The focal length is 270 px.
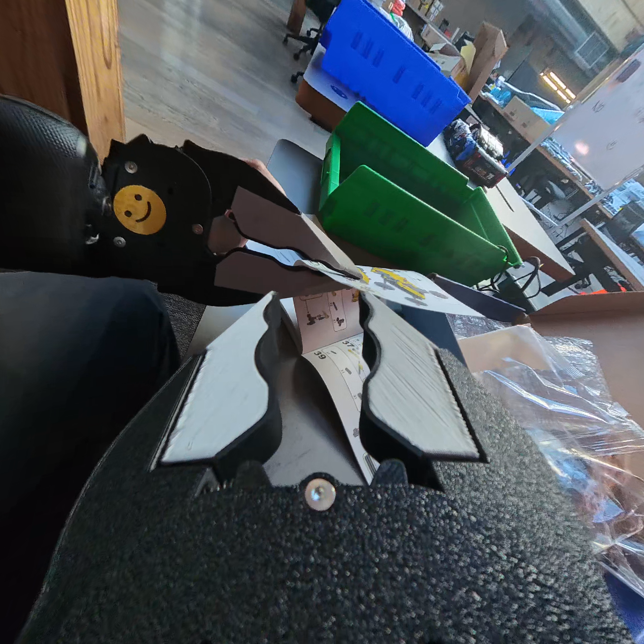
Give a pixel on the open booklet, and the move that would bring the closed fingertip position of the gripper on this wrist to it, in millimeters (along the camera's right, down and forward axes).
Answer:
(343,366), offset (20, 56, 102)

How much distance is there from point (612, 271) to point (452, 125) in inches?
71.17

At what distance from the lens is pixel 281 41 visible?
10.375 feet

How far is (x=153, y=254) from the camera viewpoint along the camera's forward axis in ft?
0.514

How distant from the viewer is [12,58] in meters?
0.458

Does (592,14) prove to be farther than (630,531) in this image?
Yes

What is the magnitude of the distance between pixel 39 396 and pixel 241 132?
1.973 metres

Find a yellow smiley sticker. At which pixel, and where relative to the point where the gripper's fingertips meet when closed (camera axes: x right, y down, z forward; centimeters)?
(139, 209), offset (-9.9, -4.8, -0.5)

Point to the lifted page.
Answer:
(400, 287)

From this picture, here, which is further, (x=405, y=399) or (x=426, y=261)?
(x=426, y=261)

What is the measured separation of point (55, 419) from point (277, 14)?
5.516m

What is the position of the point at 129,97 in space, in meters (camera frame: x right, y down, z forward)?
(-0.987, -1.151, 1.384)

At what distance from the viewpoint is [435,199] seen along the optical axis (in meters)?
0.523

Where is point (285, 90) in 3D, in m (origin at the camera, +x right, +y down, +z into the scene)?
(-0.332, -2.113, 2.461)

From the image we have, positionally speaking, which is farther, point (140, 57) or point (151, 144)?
point (140, 57)

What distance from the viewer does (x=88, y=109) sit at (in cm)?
53.2

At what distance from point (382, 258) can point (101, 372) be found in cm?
38.5

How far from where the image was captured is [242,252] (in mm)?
171

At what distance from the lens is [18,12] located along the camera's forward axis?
0.417 m

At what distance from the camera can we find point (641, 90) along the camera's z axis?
1900 millimetres
